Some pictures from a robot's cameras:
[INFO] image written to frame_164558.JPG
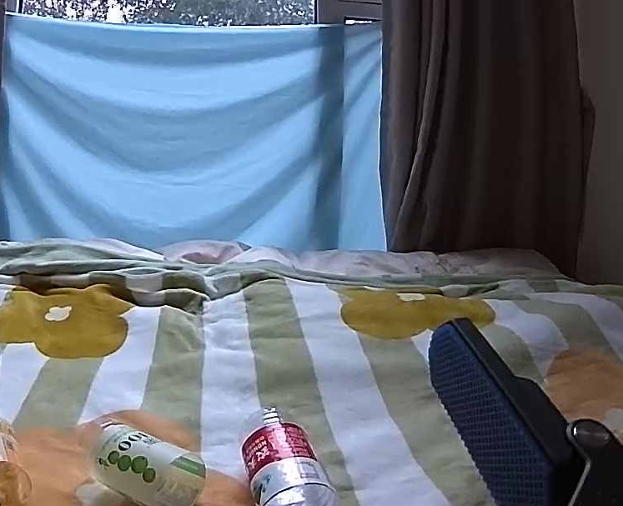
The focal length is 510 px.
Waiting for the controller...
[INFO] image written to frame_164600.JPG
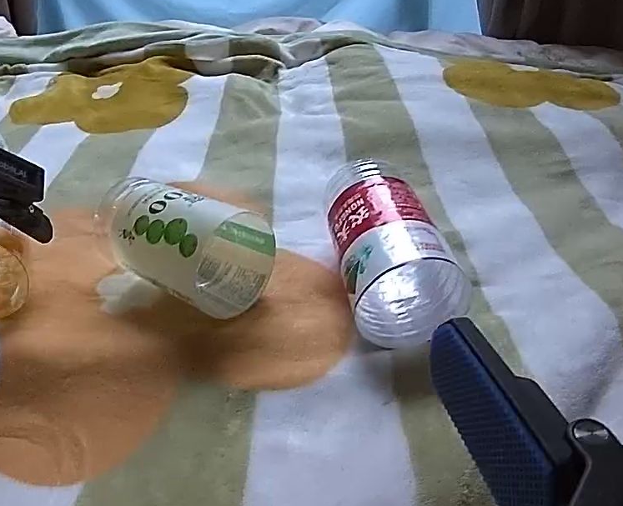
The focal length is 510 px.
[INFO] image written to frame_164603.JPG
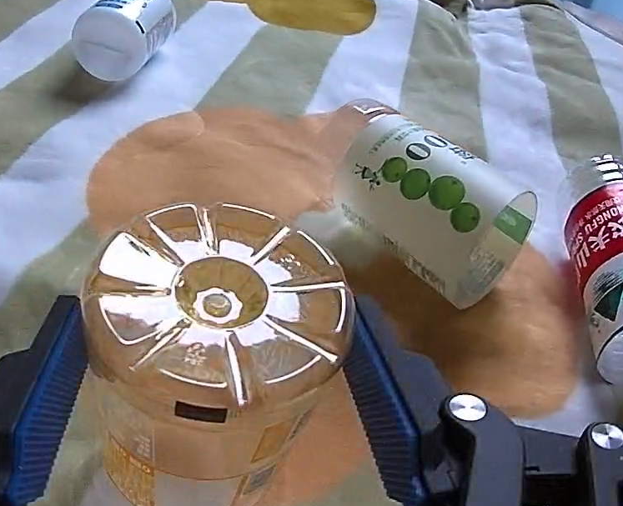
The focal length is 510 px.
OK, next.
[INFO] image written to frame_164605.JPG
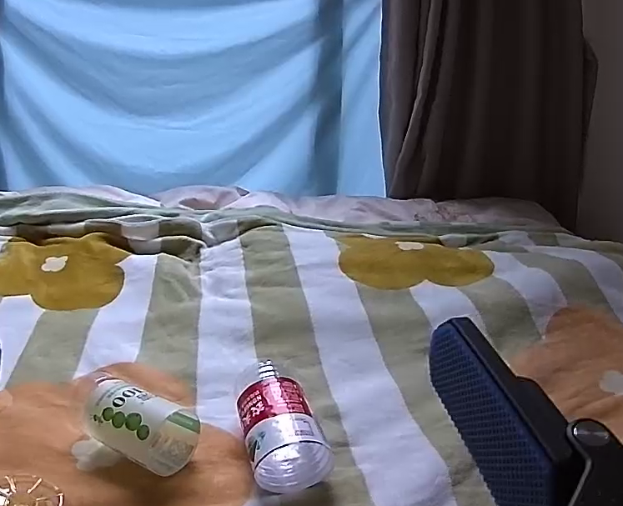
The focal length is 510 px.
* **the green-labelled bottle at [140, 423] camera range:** 1.2 ft
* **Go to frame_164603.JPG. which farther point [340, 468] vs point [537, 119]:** Point [537, 119]
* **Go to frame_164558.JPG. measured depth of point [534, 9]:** 3.9 ft
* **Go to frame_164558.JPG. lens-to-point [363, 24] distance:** 4.3 ft
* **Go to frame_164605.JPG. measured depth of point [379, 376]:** 1.9 ft
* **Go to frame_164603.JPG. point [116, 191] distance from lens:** 0.8 ft
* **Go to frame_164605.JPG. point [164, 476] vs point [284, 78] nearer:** Point [164, 476]
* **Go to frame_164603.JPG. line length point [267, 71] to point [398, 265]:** 0.7 ft
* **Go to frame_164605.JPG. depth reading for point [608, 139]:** 3.8 ft
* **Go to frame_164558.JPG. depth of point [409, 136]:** 4.1 ft
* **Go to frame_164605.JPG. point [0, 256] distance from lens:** 2.3 ft
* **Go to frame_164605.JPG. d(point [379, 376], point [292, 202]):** 2.0 ft
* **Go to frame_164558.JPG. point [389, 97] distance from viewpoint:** 4.1 ft
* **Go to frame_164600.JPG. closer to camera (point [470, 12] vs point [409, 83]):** Point [409, 83]
